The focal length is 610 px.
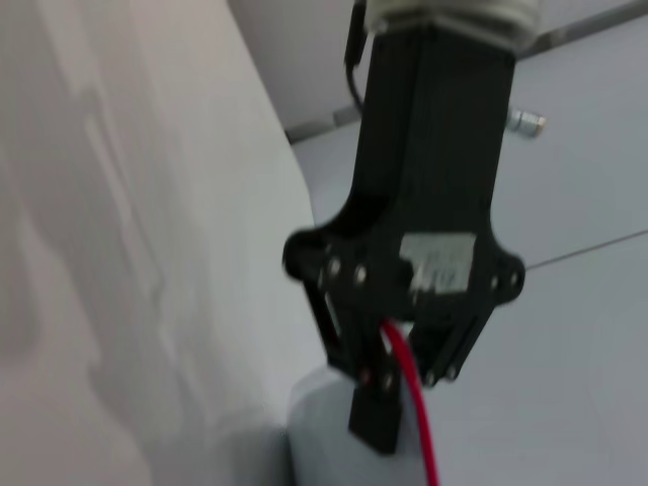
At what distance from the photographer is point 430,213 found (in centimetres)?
23.2

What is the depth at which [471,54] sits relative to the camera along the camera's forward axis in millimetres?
222

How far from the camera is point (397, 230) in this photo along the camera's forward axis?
0.228 meters

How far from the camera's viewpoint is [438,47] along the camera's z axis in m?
0.215

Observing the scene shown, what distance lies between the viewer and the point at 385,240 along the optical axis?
227 mm

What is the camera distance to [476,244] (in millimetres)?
246

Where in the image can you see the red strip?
(419, 407)
